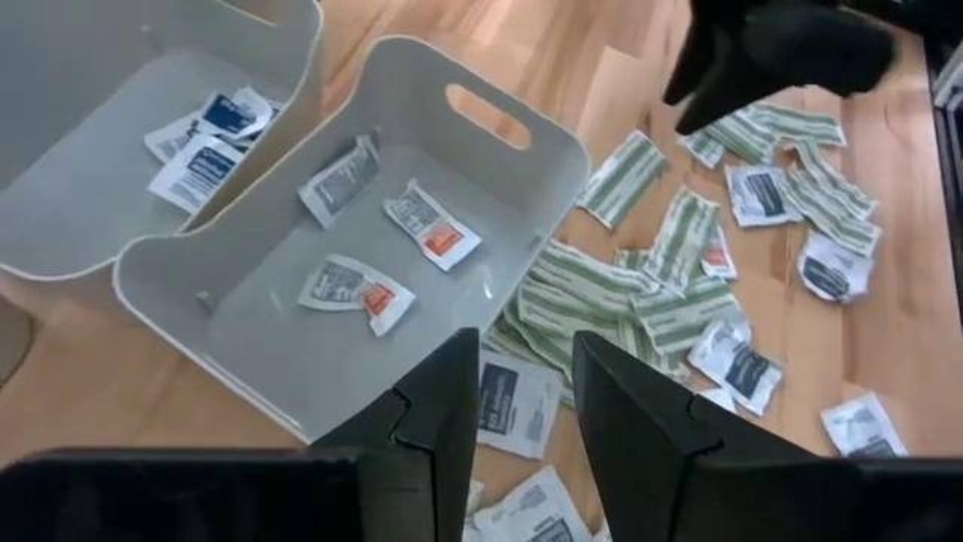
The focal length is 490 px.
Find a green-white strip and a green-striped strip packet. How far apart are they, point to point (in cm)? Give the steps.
Green-white strip: pixel (689, 223), depth: about 34.4 cm
Green-striped strip packet: pixel (637, 163), depth: about 36.4 cm
Difference in the image plane: about 5.6 cm
Depth difference = 36.4 - 34.4 = 2.0 cm
Total distance = sqrt(difference in the image plane^2 + depth difference^2) = sqrt(5.6^2 + 2.0^2) = 5.9 cm
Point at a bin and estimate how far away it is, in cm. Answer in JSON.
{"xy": [208, 283], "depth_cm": 24.9}
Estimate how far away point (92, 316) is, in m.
0.254
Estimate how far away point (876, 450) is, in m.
0.298
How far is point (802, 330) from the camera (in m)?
0.328
